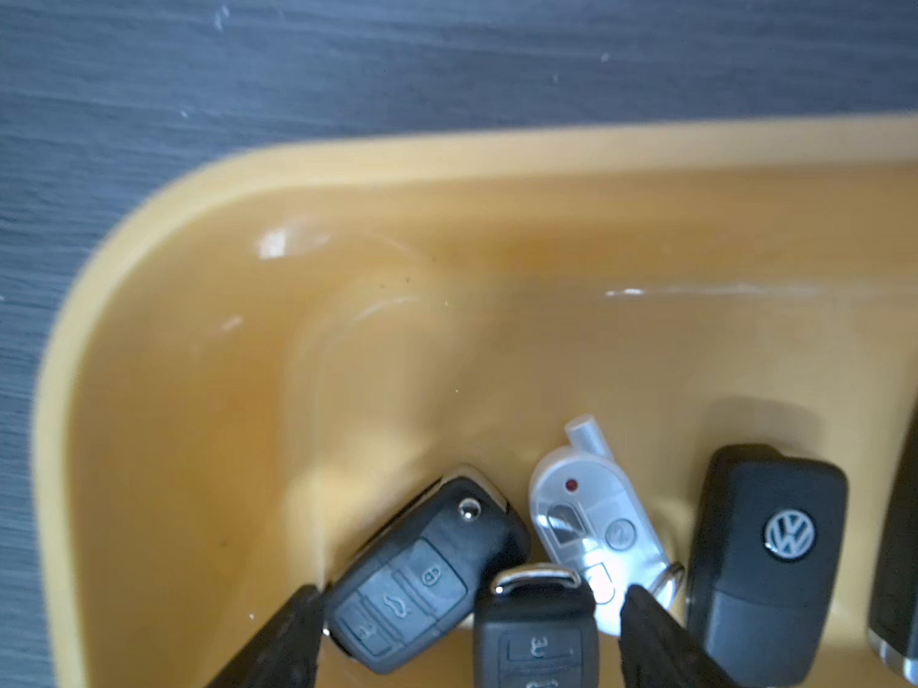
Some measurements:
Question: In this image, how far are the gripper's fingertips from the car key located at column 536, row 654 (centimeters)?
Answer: 2.0 cm

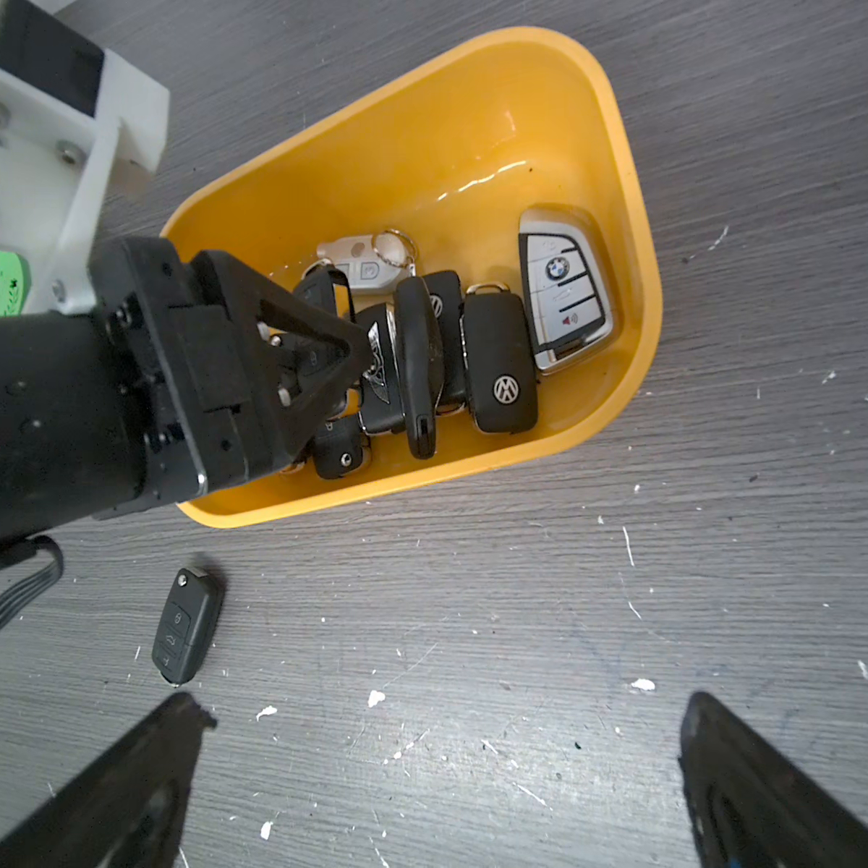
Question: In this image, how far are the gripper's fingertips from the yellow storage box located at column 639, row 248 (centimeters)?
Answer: 14.7 cm

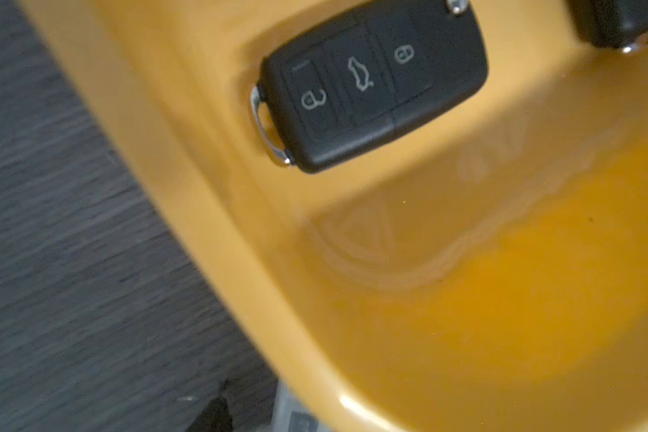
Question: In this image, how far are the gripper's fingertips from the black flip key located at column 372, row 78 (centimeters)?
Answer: 9.4 cm

